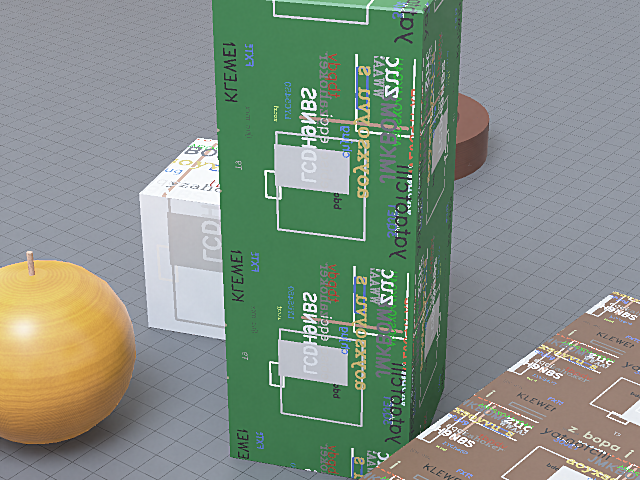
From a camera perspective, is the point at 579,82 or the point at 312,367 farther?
the point at 579,82

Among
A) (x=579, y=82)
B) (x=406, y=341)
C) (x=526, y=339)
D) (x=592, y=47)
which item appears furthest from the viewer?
(x=592, y=47)

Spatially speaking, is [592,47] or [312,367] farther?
[592,47]

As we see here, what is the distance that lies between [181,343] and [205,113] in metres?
0.296

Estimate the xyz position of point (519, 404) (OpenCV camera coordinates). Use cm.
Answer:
(7.2, 6.0, 48.6)

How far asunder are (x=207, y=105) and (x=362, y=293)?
1.432 ft

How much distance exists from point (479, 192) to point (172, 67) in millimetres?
297

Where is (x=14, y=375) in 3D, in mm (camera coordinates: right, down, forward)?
(-120, 53, 523)

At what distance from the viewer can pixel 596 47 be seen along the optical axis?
1020 millimetres

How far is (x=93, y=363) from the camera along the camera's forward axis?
534mm

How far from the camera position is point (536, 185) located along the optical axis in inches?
31.34

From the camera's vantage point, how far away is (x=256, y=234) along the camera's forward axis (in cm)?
50.4

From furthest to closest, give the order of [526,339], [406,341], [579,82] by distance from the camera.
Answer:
[579,82] > [526,339] > [406,341]

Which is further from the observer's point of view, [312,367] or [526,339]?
[526,339]

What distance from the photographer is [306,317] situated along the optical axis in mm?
514

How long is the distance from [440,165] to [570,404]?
104 millimetres

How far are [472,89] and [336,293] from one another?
0.464 m

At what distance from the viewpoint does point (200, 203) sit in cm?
60.8

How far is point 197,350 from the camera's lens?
0.631 meters

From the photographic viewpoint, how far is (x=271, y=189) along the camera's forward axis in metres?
0.493

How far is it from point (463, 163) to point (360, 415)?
306mm

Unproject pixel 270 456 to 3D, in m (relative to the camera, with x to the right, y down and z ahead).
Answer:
(-0.020, 0.089, 0.549)

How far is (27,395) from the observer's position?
52.5 cm
